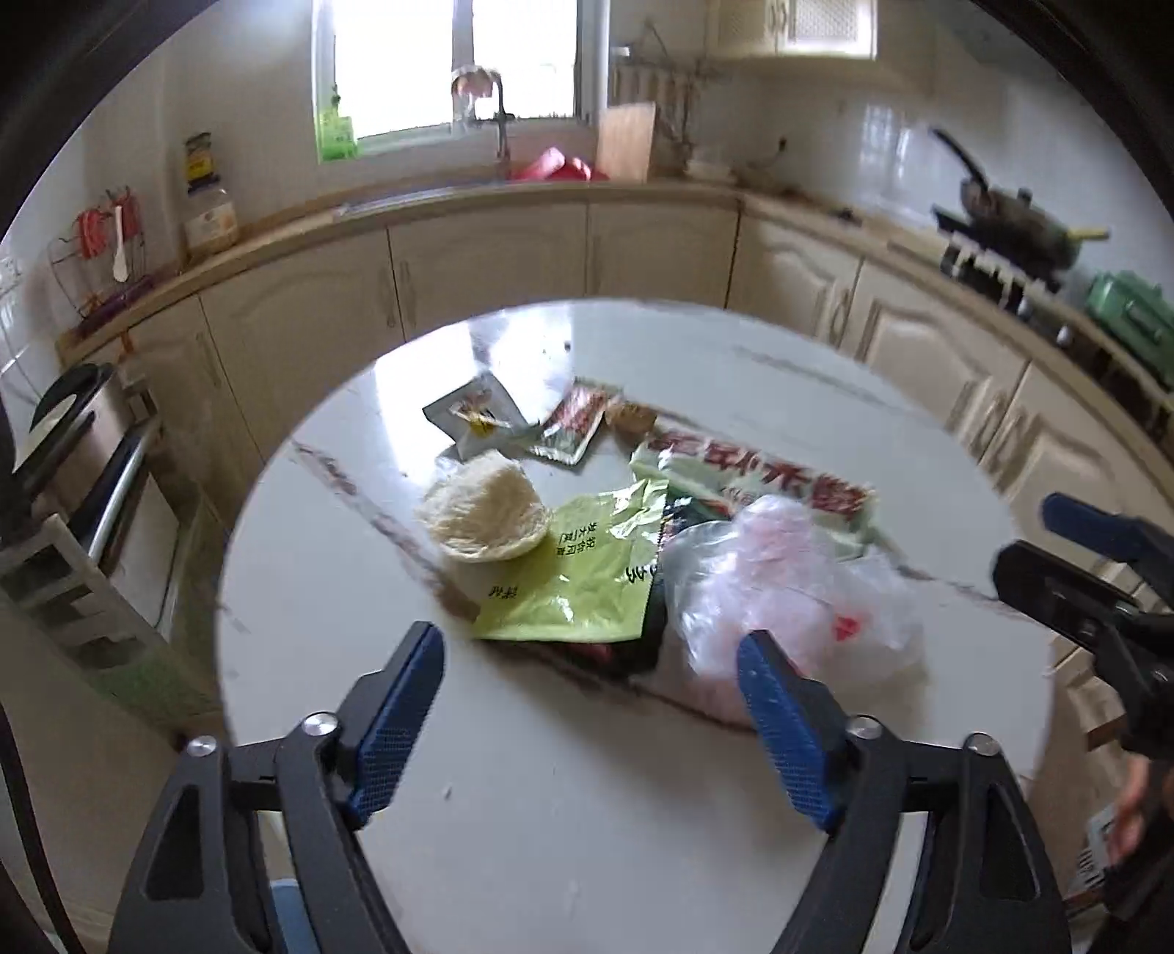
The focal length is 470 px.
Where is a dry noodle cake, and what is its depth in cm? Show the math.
Location: (485, 507)
Edge pixels: (441, 547), (531, 481)
Span in pixels = sqrt((531 - 441)^2 + (547 - 481)^2) = 112 px
Physical span ≈ 5.7 cm
Depth = focal length * physical span / span in pixels = 470 * 5.7 / 112 = 23.9 cm
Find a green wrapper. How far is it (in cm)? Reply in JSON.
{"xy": [580, 573], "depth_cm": 20.1}
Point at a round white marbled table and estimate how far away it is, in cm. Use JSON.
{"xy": [573, 823], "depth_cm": 15.4}
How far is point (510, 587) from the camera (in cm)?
22.2
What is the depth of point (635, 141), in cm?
90.2
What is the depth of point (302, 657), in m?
0.20
